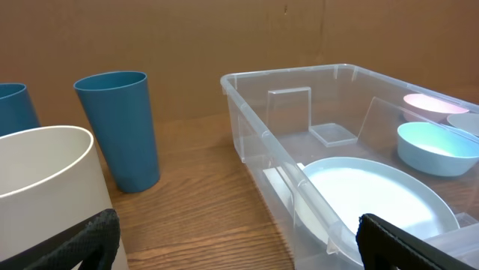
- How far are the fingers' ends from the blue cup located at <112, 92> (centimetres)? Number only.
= 26.2
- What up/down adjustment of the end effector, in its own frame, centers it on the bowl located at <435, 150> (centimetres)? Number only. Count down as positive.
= 9.9
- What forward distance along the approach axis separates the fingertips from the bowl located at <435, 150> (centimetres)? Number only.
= 23.2
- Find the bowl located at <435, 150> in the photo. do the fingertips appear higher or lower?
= lower
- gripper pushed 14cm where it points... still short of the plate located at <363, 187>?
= yes
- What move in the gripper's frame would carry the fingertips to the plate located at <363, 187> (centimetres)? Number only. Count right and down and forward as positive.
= [17.2, 14.3, 20.4]
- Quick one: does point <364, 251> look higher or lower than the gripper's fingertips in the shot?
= lower
